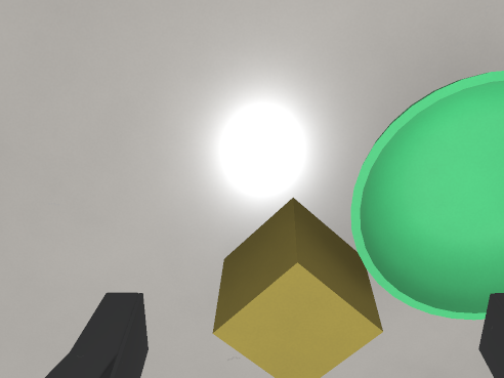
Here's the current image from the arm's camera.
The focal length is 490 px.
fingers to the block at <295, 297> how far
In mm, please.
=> 38 mm
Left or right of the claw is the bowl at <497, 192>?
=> Right
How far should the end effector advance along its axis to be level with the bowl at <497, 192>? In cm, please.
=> 6 cm
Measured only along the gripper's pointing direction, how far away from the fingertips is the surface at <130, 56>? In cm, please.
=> 7 cm
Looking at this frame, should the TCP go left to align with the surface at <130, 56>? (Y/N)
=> Y
